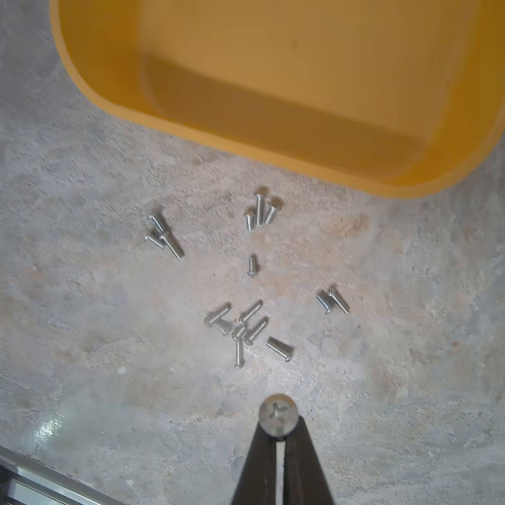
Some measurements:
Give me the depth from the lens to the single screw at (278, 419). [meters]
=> Around 0.085 m.
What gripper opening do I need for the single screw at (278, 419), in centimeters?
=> Around 1.2 cm.
